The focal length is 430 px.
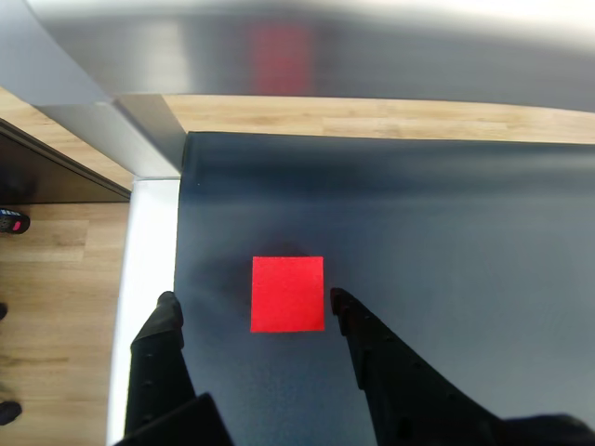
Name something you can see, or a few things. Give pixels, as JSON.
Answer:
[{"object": "red cube", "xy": [289, 295]}]

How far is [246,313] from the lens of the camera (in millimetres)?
206

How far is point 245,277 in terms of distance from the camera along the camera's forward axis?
213 millimetres
